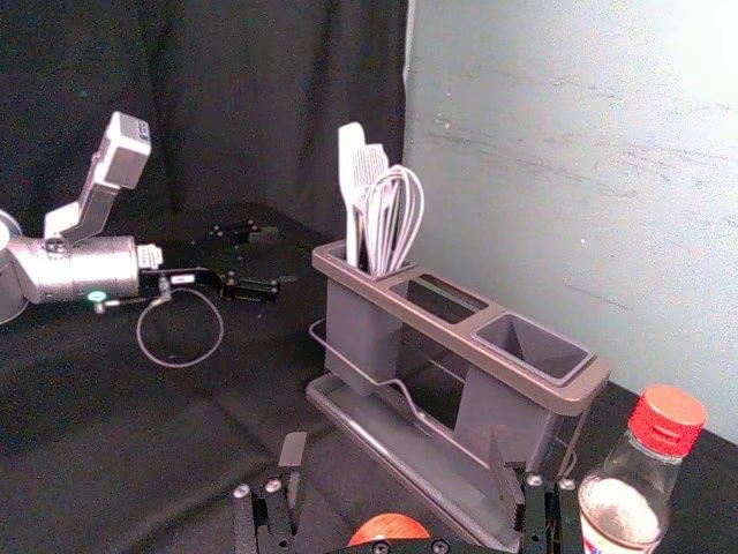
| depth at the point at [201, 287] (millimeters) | 619 |
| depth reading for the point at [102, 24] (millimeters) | 665 |
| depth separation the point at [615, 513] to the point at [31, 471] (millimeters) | 114 |
